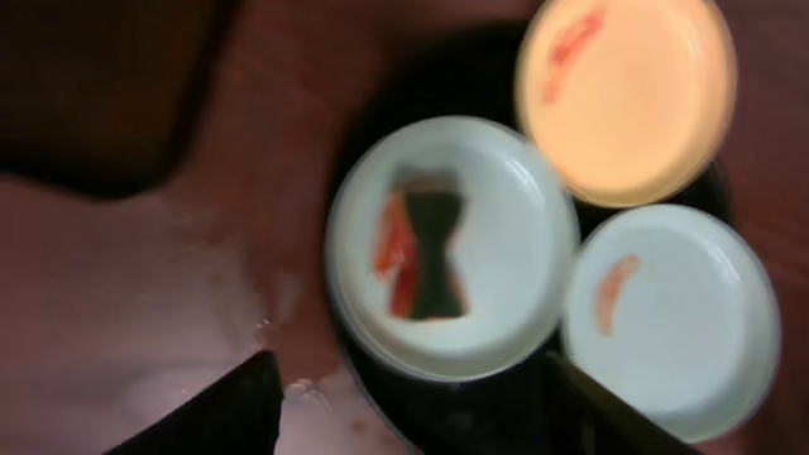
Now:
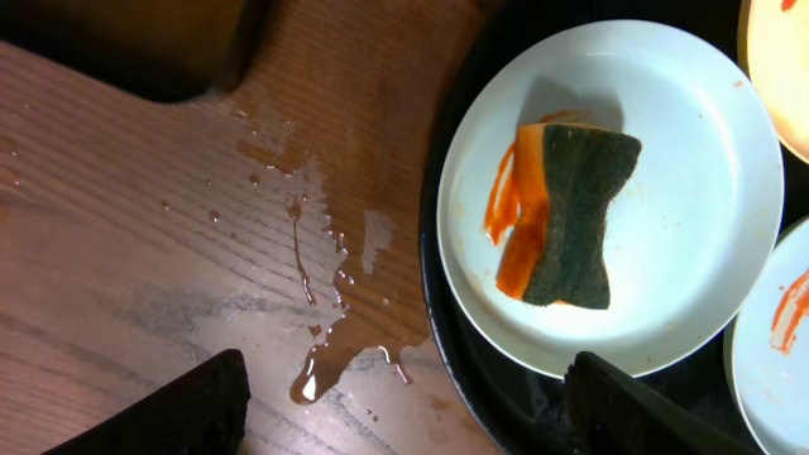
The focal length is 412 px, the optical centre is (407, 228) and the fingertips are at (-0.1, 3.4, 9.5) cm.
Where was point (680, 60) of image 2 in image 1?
[492, 140]
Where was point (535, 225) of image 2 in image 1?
[410, 263]
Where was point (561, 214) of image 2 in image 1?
[426, 253]
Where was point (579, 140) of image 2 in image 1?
[426, 201]
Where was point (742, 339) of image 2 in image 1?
[575, 329]
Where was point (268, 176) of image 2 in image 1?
[192, 254]
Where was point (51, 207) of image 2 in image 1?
out of view
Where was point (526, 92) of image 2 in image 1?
[390, 173]
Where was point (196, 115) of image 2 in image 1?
[131, 210]
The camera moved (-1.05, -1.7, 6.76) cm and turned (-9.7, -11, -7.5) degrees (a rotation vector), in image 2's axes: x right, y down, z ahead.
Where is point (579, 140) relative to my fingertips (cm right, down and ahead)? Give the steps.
Same point in image 1: (426, 201)
Lens distortion: small
Without the rotation = (426, 201) rotated by (9.7, 11, 7.5) degrees = (517, 136)
Parallax in x = 517 − 579 = -62 px
Pixels from centre = 517 − 407 = 110 px
Depth = (focal length × move right − pixels from centre × move ahead) / parallax = (412 × (-1.05) − 110 × 6.76) / (-62) = (-432.6 − 743.6) / (-62) = -1176.2 / (-62) = 19.0 cm
Right of the camera = (x − centre x) × depth / focal length = (579 − 407) × 19.0 / 412 = 7.9 cm
Down from the camera = (y − centre y) × depth / focal length = (140 − 228) × 19.0 / 412 = -4.1 cm
Offset = (right, down, depth) − fingertips = (7.9, -4.1, 19.0) − (-0.1, 3.4, 9.5) = (8.0, -7.5, 9.5) cm
Would closing now pinch that exact spot? no
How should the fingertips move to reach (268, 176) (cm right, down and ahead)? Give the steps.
Same point in image 1: (192, 254)
Lens distortion: small, but there's too little parallax to triangulate reliably
Estimated depth ≈ 21.1 cm
Right of the camera = (x − centre x) × depth / focal length = (268 − 407) × 21.1 / 412 = -7.1 cm
Down from the camera = (y − centre y) × depth / focal length = (176 − 228) × 21.1 / 412 = -2.7 cm
Offset = (right, down, depth) − fingertips = (-7.1, -2.7, 21.1) − (-0.1, 3.4, 9.5) = (-7.0, -6.1, 11.6) cm
Would closing now pinch that exact spot? no
